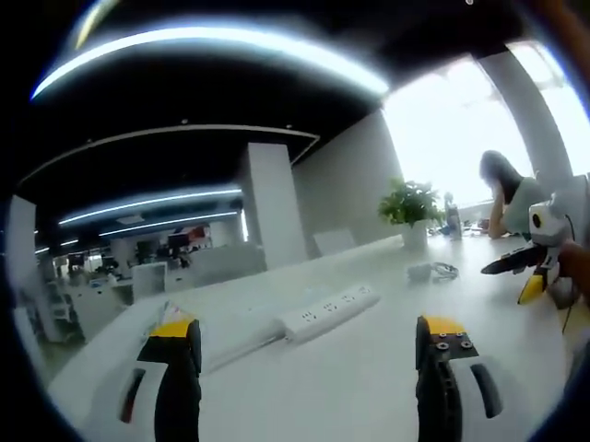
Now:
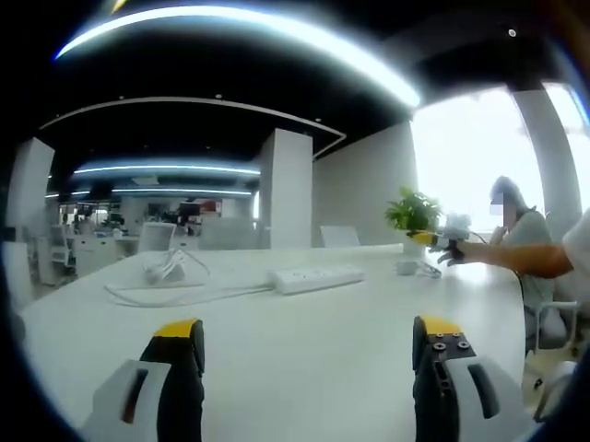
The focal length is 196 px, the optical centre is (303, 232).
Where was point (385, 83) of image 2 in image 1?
[350, 76]
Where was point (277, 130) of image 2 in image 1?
[249, 144]
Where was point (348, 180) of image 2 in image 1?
[330, 181]
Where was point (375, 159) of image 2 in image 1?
[354, 154]
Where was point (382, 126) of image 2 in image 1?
[354, 120]
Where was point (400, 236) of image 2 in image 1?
[397, 228]
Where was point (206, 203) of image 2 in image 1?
[193, 230]
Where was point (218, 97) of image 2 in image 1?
[184, 122]
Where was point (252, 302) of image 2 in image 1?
[264, 362]
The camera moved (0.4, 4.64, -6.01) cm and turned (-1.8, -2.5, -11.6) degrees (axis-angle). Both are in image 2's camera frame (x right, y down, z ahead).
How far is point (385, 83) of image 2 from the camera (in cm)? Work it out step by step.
Same point in image 1: (350, 76)
Lens distortion: too large to triangulate
Depth: about 160.5 cm
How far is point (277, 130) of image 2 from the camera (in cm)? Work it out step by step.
Same point in image 1: (249, 144)
Lens distortion: too large to triangulate
Depth: about 296.1 cm
